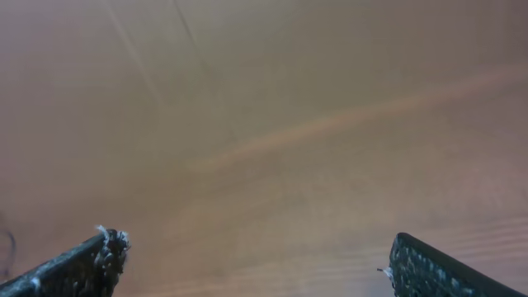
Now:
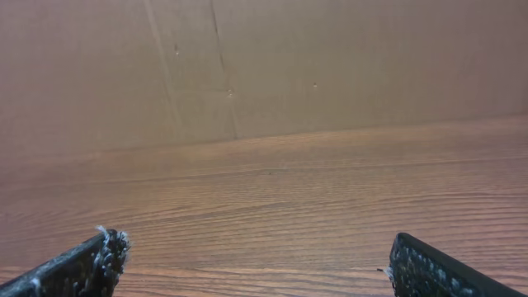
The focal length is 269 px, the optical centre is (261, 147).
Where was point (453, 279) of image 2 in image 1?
on the gripper
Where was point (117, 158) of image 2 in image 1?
[133, 185]
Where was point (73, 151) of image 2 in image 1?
[92, 185]
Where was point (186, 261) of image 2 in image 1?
[214, 274]
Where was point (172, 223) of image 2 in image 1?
[195, 240]
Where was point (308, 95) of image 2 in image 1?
[299, 92]
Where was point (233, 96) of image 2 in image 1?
[228, 106]
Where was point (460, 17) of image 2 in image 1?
out of view
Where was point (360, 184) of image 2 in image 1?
[361, 172]
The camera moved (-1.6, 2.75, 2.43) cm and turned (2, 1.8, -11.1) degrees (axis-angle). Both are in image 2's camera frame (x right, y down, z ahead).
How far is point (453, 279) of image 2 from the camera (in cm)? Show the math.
Match in image 1: it moves with the camera, so can't triangulate
Estimated depth: about 6.6 cm
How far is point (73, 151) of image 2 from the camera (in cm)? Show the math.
Match in image 1: (92, 185)
Lens distortion: small
With the camera's turn undone = (92, 185) rotated by (-2, -1.8, 11.1) degrees = (74, 160)
Shift in y = 160 - 151 = 9 px, too small to triangulate
Estimated depth: about 74.3 cm
